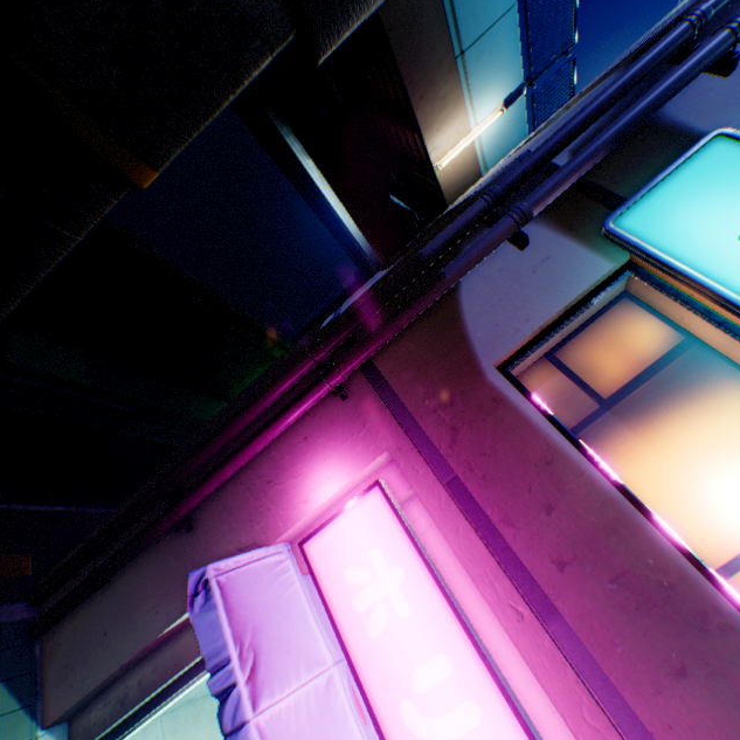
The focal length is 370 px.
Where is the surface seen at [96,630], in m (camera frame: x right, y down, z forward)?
(-3.39, 3.24, 4.66)

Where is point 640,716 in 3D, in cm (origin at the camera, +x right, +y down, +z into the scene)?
(176, 226, 244)

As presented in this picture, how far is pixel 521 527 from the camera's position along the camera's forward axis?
10.2ft

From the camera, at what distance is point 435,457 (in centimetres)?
361

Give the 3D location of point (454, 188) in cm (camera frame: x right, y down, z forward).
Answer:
(210, -451, 931)

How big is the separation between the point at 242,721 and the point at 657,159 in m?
6.25

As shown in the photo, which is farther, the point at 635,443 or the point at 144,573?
the point at 144,573

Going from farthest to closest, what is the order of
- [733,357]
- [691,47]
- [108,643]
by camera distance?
[108,643] → [691,47] → [733,357]

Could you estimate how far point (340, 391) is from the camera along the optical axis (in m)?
4.14

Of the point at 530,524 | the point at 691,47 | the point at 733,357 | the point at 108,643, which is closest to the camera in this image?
the point at 530,524

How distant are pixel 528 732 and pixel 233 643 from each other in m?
2.41

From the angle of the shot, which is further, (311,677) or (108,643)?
(108,643)

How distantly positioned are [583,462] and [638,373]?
4.26ft

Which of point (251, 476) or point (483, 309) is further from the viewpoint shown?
point (251, 476)

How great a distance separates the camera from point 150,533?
437cm

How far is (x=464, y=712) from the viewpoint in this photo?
290cm

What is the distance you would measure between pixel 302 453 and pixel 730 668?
372cm

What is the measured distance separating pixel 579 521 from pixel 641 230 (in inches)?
105

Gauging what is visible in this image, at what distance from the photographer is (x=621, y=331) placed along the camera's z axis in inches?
153

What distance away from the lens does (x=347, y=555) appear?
3.72 m

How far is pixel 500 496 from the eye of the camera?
325cm

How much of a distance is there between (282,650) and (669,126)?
639 cm

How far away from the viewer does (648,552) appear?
2707mm
